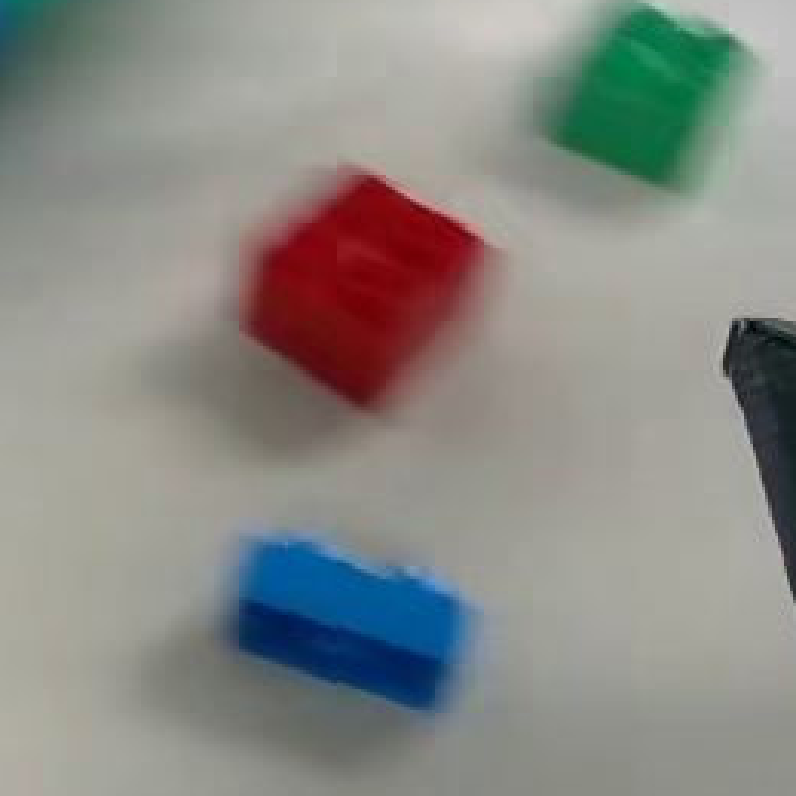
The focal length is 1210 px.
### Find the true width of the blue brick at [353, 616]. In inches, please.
0.7

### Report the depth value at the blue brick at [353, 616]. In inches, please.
6.4

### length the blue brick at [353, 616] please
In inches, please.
1.2

